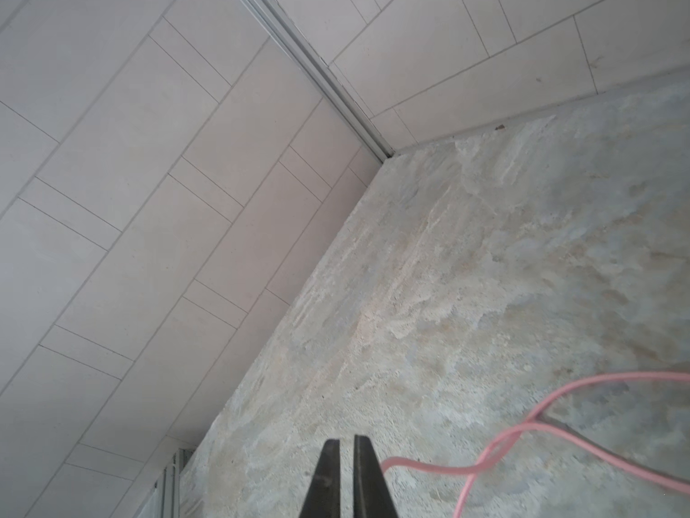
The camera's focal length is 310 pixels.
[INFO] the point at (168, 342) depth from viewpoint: 58 cm
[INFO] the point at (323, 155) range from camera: 67 cm
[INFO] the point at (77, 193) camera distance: 50 cm
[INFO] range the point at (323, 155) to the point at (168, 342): 47 cm
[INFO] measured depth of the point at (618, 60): 33 cm
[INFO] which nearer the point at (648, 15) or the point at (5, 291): the point at (648, 15)
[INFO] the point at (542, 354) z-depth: 23 cm
